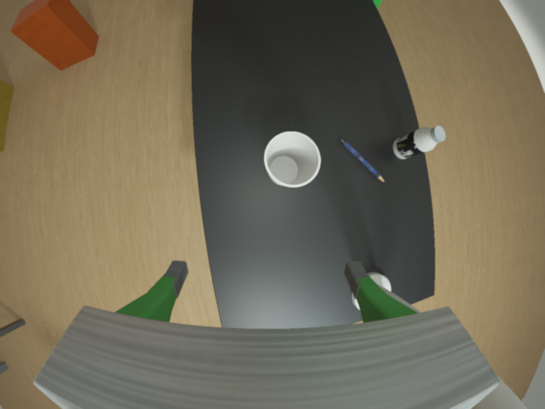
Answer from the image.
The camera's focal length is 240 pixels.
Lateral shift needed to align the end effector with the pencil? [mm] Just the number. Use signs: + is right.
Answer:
+195
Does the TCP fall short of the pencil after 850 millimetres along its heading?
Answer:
no
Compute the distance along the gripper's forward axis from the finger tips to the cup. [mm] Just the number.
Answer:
375
